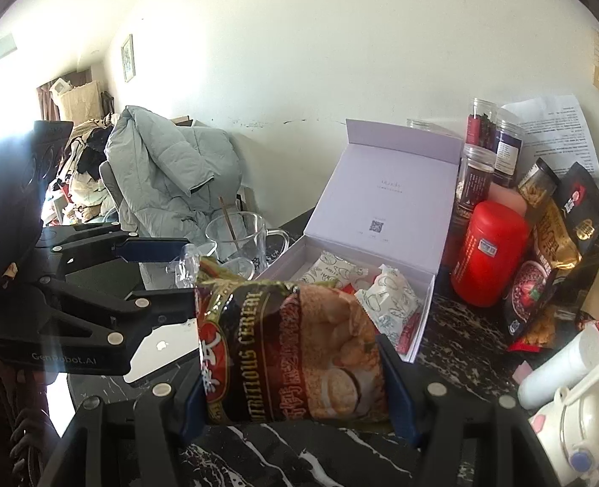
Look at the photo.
<question>Taking 0.2 metres as the threshold, is the surface at (326, 300) beyond it from the camera? Return a boolean.</question>
<answer>false</answer>
<question>Compute the depth of the surface at (367, 291) in camera coordinates. Round it.</question>
<answer>approx. 0.30 metres</answer>
<question>From the camera, how far is the surface at (295, 440)? Round it.</question>
<answer>approx. 0.21 metres</answer>
<question>Depth of the surface at (497, 222) from the viewer? Round it.</question>
<answer>approx. 0.28 metres</answer>
<question>Work out which of the surface at (377, 350) and the surface at (376, 171) is closer to the camera.</question>
<answer>the surface at (377, 350)</answer>
<question>I need the actual distance from the surface at (367, 291) to the surface at (376, 171), not the on-screen one. Round it.</question>
<answer>approx. 0.24 metres</answer>
<question>How far is the surface at (497, 222) located from the surface at (326, 300)? Round it.</question>
<answer>approx. 0.34 metres</answer>
<question>Does the surface at (288, 272) fall at a range of less than 0.54 metres from the camera? Return a boolean.</question>
<answer>true</answer>
